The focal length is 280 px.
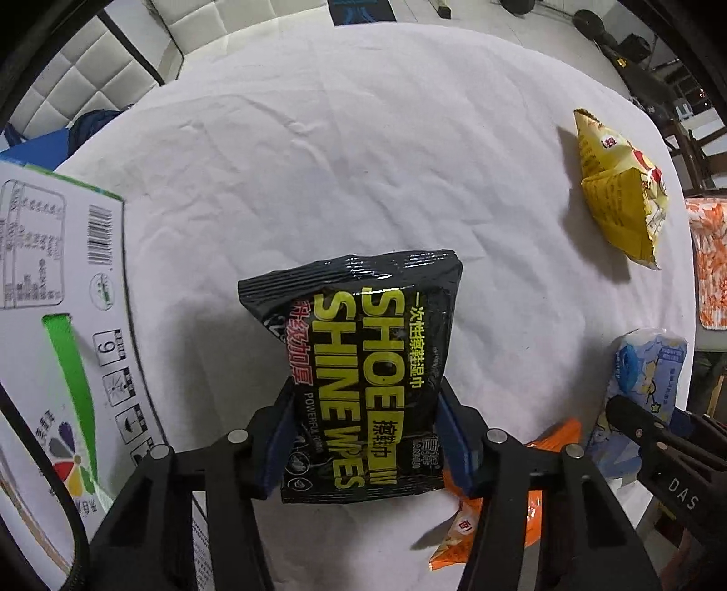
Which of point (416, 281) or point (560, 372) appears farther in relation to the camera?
point (560, 372)

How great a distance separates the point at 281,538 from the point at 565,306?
0.20 meters

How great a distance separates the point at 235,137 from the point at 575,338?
0.612 feet

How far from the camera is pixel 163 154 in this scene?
0.313 feet

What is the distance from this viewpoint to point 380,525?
11.9 cm

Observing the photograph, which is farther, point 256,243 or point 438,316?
point 256,243

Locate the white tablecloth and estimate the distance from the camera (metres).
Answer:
(363,135), 0.100 metres

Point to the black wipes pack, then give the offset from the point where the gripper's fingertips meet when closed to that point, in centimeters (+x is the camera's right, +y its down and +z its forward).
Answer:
(363,364), offset (0.0, -1.7, -4.6)

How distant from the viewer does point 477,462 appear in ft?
0.21

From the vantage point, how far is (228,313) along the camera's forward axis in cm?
10.8

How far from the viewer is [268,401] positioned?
11.1cm

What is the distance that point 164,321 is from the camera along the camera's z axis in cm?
10.8

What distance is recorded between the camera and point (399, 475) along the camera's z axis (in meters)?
0.10

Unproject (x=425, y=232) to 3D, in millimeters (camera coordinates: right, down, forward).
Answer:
(24, -30, 105)

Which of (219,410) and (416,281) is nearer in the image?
(416,281)

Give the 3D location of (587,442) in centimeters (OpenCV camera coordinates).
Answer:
(13.6, 8.2, 11.5)

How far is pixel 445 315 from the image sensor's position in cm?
8.4

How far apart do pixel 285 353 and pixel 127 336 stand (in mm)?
93

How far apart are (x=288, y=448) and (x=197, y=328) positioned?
0.219ft
